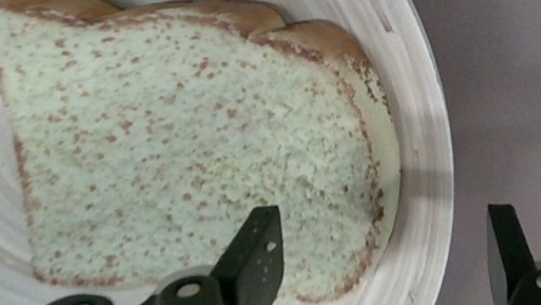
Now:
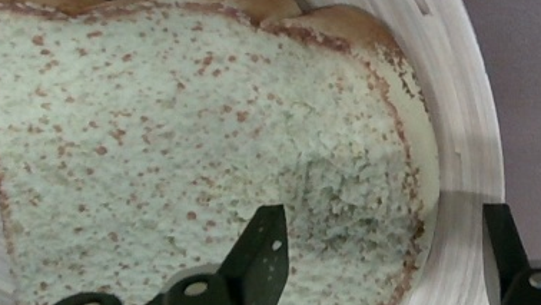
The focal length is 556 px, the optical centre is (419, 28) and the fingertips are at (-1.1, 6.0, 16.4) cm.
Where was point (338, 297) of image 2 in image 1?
[311, 270]
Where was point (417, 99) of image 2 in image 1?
[380, 103]
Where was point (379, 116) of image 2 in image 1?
[347, 117]
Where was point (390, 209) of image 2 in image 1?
[354, 196]
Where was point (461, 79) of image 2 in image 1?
[418, 86]
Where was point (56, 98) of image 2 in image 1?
[73, 92]
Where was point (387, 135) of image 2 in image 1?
[352, 132]
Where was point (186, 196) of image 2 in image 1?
[183, 180]
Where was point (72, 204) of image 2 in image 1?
[84, 184]
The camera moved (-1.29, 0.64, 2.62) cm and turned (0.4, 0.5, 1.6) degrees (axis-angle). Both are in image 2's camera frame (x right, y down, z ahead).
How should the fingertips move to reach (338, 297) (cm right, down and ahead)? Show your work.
In image 1: (311, 270)
Lens distortion: small
Corrected for the turn = (311, 270) rotated by (-0.4, -0.5, -1.6) degrees = (313, 278)
Disparity in x = 313 − 338 = -25 px
Pixels from centre = 313 − 419 = -106 px
Depth = (focal length × move right − pixels from centre × move ahead) / disparity = (556 × (-1.29) − (-106) × 2.62) / (-25) = (-717.24 − (-277.72)) / (-25) = -439.52 / (-25) = 17.6 cm
Right of the camera = (x − centre x) × depth / focal length = (338 − 419) × 17.6 / 556 = -2.6 cm
Down from the camera = (y − centre y) × depth / focal length = (297 − 28) × 17.6 / 556 = 8.5 cm
From the fingertips = (right, down, depth) − fingertips = (-2.6, 8.5, 17.6) − (-1.1, 6.0, 16.4) = (-1.5, 2.5, 1.2) cm
Would closing now pinch that exact spot? no
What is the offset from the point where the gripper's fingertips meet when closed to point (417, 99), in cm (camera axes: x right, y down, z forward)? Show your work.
In image 1: (380, 103)
Lens distortion: small
Corrected for the turn = (380, 103) rotated by (-0.4, -0.5, -1.6) degrees = (377, 108)
Disparity in x = 377 − 417 = -40 px
Pixels from centre = 377 − 419 = -42 px
Depth = (focal length × move right − pixels from centre × move ahead) / disparity = (556 × (-1.29) − (-42) × 2.62) / (-40) = (-717.24 − (-110.04)) / (-40) = -607.2 / (-40) = 15.2 cm
Right of the camera = (x − centre x) × depth / focal length = (417 − 419) × 15.2 / 556 = -0.1 cm
Down from the camera = (y − centre y) × depth / focal length = (99 − 28) × 15.2 / 556 = 1.9 cm
From the fingertips = (right, down, depth) − fingertips = (-0.1, 1.9, 15.2) − (-1.1, 6.0, 16.4) = (1.0, -4.1, -1.2) cm
Would closing now pinch that exact spot? no
